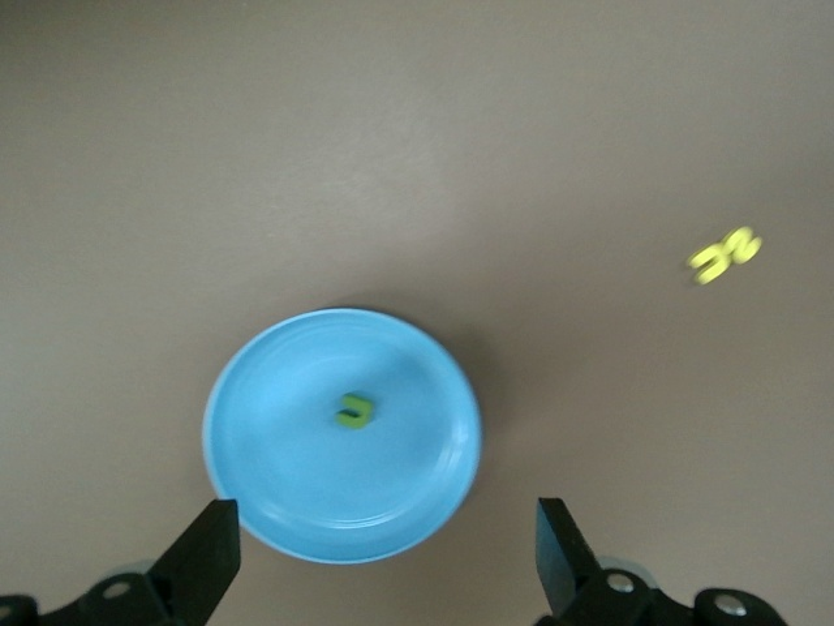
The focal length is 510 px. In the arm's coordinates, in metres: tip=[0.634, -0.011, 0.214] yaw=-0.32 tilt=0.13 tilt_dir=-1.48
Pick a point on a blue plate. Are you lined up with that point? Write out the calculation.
Blue plate: pixel (331, 492)
Where the gripper would land: (392, 346)
Error right in the image ≈ -0.050 m
Error up in the image ≈ -0.114 m
Image right, in the arm's axes = (cos(yaw), sin(yaw)) = (cos(-0.32), sin(-0.32)) = (0.949, -0.315)
Image up, in the arm's axes = (-sin(yaw), cos(yaw)) = (0.315, 0.949)
Move = error right × image right + error up × image up = -0.050 × (0.949, -0.315) + (-0.114) × (0.315, 0.949) = (-0.083, -0.092) m
New position = tip + move = (0.634, -0.011) + (-0.083, -0.092) = (0.551, -0.103) m
Distance to move = √((-0.083)² + (-0.092)²) = 0.124 m
Lined up (within 0.02 m)? 0.124 ≥ 0.02, so no
